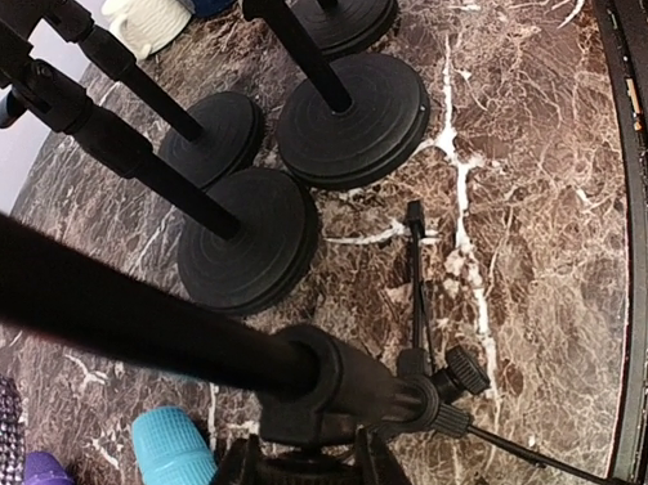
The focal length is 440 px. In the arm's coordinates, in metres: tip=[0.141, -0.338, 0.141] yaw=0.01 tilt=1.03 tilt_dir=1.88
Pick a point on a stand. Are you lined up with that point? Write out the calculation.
Stand: pixel (153, 320)
Spot straight below the gripper: (308, 454)
Gap right in the picture ≈ 0.012 m, after correcting for the viewing angle (in raw pixels, the point is left of the landing spot)
Gap up in the picture ≈ 0.013 m
Picture right, in the arm's axes = (cos(yaw), sin(yaw)) = (cos(0.01), sin(0.01)) = (1.000, 0.010)
Picture up, in the arm's axes = (-sin(yaw), cos(yaw)) = (-0.010, 1.000)
Move = gap right × picture right + gap up × picture up = 0.012 × (1.000, 0.010) + 0.013 × (-0.010, 1.000) = (0.012, 0.013) m
Target = tip + move = (0.141, -0.338) + (0.012, 0.013) = (0.153, -0.325) m
Distance to move = √(0.012² + 0.013²) = 0.018 m
Lined up (within 0.02 m)? 0.018 < 0.02, so yes
